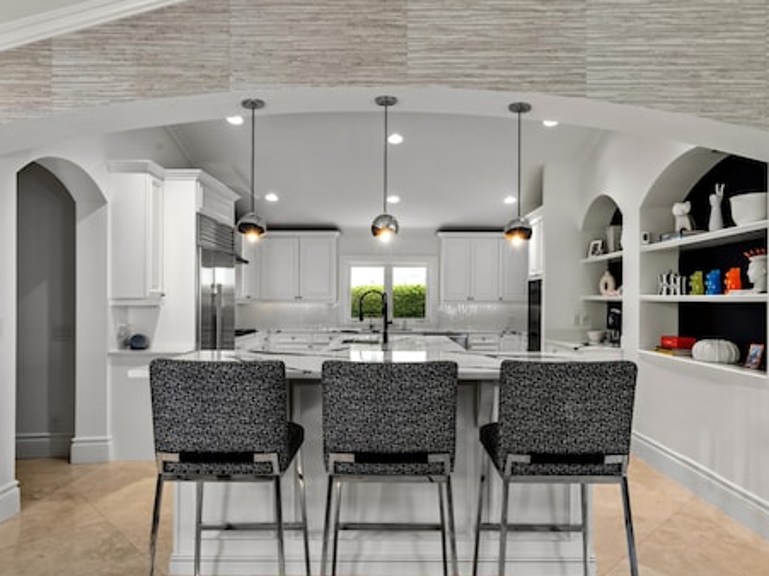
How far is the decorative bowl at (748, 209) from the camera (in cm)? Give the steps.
Endpoints: (730, 209), (767, 209)
True span ≈ 21.3 cm
Apparent span = 767 - 730 = 37 px
Focal length ≈ 560 px
Depth = focal length · true span / apparent span = 560 · 21.3 / 37 = 322.4 cm
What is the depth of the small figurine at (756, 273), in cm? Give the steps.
Endpoints: (755, 248), (759, 293)
True span ≈ 25.4 cm
Apparent span = √((759 - 755)² + (293 - 248)²) = 45 px
Depth = focal length · true span / apparent span = 560 · 25.4 / 45 = 316.1 cm
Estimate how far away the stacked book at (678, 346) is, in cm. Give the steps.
Endpoints: (659, 339), (695, 343)
True span ≈ 26.7 cm
Apparent span = √((695 - 659)² + (343 - 339)²) = 36 px
Depth = focal length · true span / apparent span = 560 · 26.7 / 36 = 415.3 cm
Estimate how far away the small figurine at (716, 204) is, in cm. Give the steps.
Endpoints: (717, 183), (716, 231)
True span ≈ 31.2 cm
Apparent span = √((717 - 716)² + (231 - 183)²) = 48 px
Depth = focal length · true span / apparent span = 560 · 31.2 / 48 = 364.0 cm
